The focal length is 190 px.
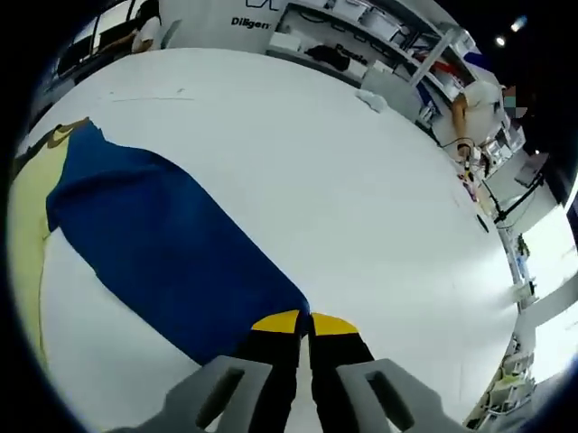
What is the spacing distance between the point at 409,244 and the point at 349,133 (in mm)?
227

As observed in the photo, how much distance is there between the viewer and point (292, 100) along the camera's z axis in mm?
315

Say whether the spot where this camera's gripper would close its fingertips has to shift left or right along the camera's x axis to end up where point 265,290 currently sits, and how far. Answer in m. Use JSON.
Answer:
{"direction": "left", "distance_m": 0.033}

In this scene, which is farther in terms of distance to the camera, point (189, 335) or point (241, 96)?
point (241, 96)

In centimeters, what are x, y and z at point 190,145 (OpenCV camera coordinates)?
(-11.8, -8.7, 16.9)

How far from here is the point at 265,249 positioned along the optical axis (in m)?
0.14

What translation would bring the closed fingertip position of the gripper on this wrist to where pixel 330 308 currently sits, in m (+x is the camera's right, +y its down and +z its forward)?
(0.013, 0.009, 0.011)

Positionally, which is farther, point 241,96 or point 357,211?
point 241,96

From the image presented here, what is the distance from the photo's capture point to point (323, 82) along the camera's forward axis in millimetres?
513

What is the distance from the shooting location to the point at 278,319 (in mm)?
92

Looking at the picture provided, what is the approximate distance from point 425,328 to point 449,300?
8.5cm

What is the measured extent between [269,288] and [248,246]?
1.30 inches

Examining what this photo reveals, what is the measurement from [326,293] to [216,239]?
0.306 feet

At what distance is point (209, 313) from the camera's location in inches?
3.90

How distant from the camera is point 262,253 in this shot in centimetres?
13.4

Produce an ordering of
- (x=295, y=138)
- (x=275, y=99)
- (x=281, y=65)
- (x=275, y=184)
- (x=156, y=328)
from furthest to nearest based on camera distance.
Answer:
(x=281, y=65) → (x=275, y=99) → (x=295, y=138) → (x=275, y=184) → (x=156, y=328)

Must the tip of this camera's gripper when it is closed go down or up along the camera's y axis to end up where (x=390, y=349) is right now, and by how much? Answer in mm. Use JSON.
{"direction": "down", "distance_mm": 60}

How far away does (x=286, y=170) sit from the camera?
19.9 cm

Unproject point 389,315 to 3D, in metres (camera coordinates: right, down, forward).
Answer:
(0.087, 0.086, 0.153)

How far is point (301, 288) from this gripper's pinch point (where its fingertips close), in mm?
17

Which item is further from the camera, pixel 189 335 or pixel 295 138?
pixel 295 138

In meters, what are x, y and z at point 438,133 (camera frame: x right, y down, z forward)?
(0.890, -0.595, 0.868)

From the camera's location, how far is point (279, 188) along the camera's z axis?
0.18 m

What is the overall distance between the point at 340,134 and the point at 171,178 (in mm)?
273

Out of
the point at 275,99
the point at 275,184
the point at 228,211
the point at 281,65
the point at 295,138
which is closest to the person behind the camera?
the point at 228,211

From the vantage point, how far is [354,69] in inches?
53.46

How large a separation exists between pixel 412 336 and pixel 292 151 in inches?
10.00
